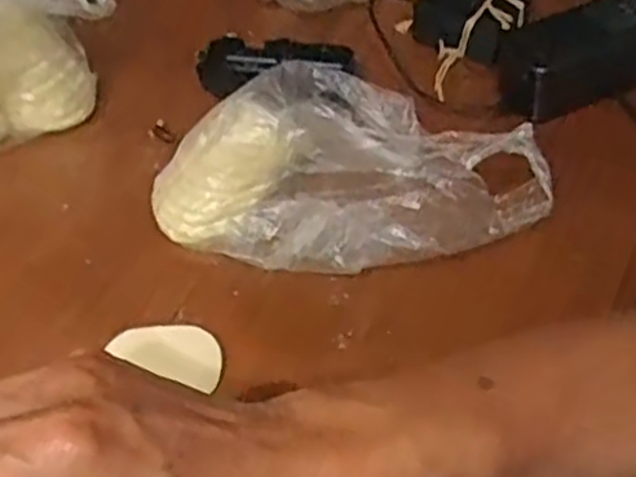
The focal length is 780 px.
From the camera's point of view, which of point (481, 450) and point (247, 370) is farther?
point (247, 370)

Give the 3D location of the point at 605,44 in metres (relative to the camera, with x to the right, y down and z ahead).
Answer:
(0.224, -0.151, 0.602)

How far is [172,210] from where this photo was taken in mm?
512

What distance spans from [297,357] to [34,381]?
0.196 m

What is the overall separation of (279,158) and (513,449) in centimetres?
25.0

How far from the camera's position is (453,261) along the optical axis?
0.479 meters

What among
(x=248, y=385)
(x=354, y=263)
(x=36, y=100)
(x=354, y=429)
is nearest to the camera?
(x=354, y=429)

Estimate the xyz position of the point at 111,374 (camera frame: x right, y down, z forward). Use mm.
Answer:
(-66, 45, 268)

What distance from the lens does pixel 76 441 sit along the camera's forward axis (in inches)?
9.47

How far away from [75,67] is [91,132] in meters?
0.046

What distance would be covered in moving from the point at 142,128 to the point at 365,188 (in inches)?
7.26

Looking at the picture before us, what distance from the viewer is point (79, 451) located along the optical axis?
24.0 cm

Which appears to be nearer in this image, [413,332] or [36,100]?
[413,332]

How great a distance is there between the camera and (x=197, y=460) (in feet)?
0.853

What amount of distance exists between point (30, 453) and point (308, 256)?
0.853ft

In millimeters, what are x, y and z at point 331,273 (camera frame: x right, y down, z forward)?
(9, 21, 473)

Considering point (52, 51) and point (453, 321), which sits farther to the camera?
point (52, 51)

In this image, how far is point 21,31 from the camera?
0.570 metres

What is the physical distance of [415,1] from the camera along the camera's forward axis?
65.9 centimetres

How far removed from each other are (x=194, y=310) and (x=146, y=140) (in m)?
0.173

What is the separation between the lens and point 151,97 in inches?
24.39

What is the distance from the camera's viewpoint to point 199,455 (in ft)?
0.858

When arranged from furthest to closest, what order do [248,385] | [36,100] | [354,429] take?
[36,100]
[248,385]
[354,429]
